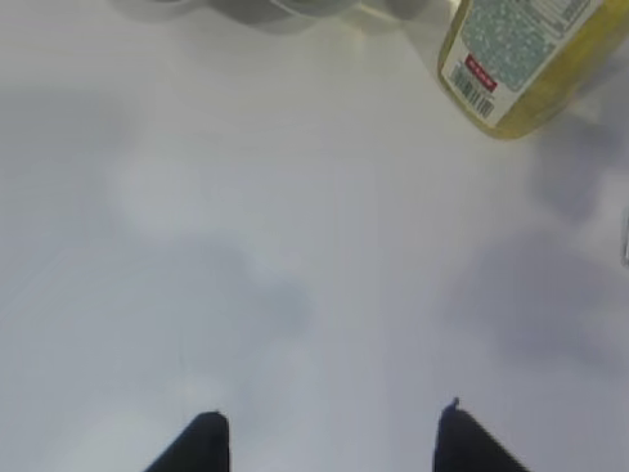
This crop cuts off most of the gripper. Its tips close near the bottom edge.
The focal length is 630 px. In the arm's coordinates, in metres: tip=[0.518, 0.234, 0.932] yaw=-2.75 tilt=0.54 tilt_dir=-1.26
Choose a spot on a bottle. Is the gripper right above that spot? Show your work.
Bottle: at (516, 57)
Where the gripper would land: (308, 421)
Error right in the picture ≈ 0.077 m
Error up in the picture ≈ 0.142 m
Picture right, in the arm's axes = (cos(yaw), sin(yaw)) = (cos(-2.75), sin(-2.75)) = (-0.924, -0.382)
Picture up, in the arm's axes = (-sin(yaw), cos(yaw)) = (0.382, -0.924)
Move = error right × picture right + error up × picture up = 0.077 × (-0.924, -0.382) + 0.142 × (0.382, -0.924) = (-0.017, -0.161) m
Target = tip + move = (0.518, 0.234) + (-0.017, -0.161) = (0.501, 0.073) m
Length of the move = √((-0.017)² + (-0.161)²) = 0.162 m
Lined up (within 0.02 m)? 0.162 ≥ 0.02, so no
